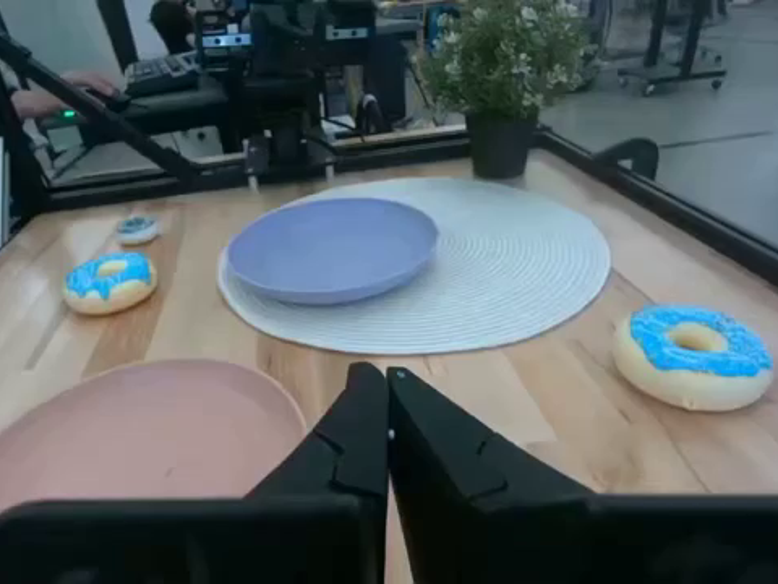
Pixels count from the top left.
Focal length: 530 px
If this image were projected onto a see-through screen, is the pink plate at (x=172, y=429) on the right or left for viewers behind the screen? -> right
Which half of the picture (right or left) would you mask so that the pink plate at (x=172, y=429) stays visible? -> right
